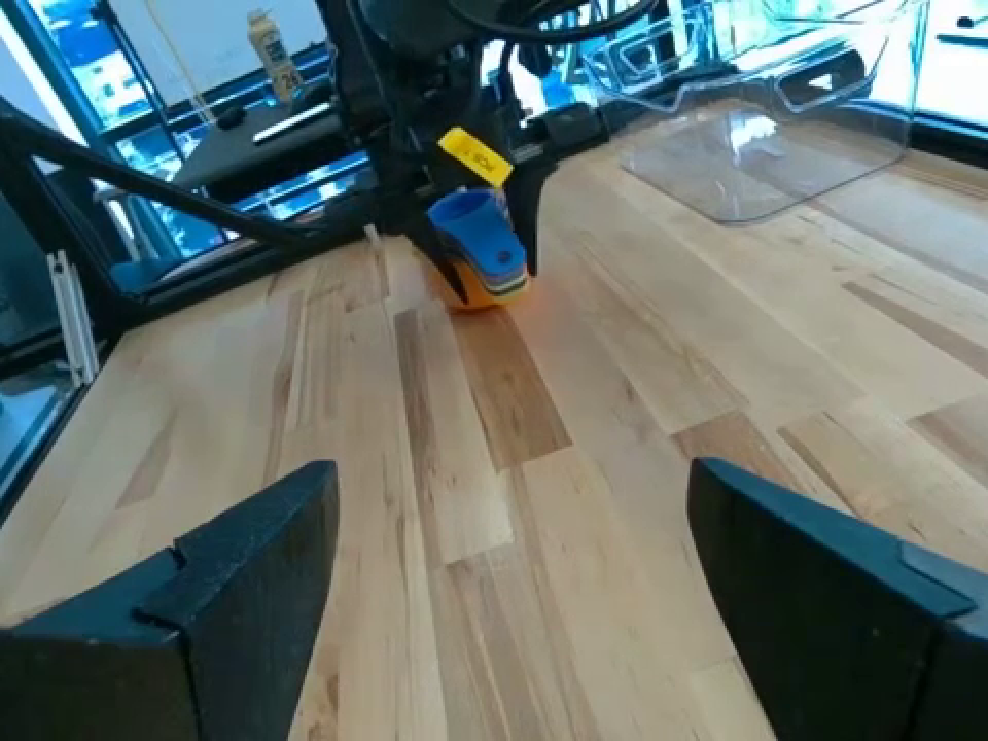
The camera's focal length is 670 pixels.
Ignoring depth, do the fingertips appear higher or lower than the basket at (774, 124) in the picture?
Lower.
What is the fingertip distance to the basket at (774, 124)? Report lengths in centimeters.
44.7 centimeters.
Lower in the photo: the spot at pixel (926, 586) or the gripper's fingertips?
The spot at pixel (926, 586).
